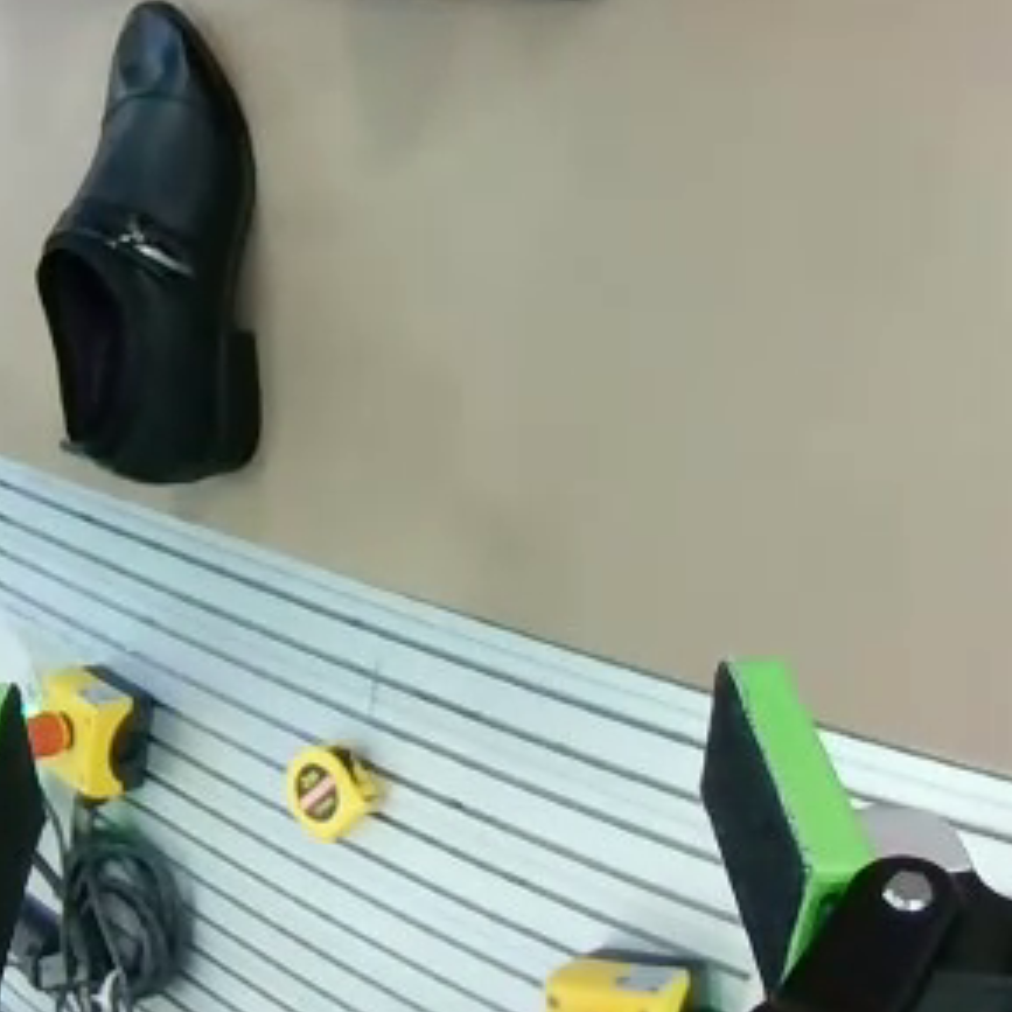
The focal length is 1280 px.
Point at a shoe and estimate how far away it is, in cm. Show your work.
Pixel: (145, 257)
Endpoints: (42, 246), (241, 241)
Size in pixels = √((241 - 42)² + (246 - 241)²) = 199 px
True size ≈ 10.5 cm
Distance from the camera = focal length × true size / size in pixels = 1280 × 10.5 / 199 = 67.5 cm
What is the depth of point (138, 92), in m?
0.683
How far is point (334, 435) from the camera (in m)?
0.641
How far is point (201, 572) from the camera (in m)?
0.916
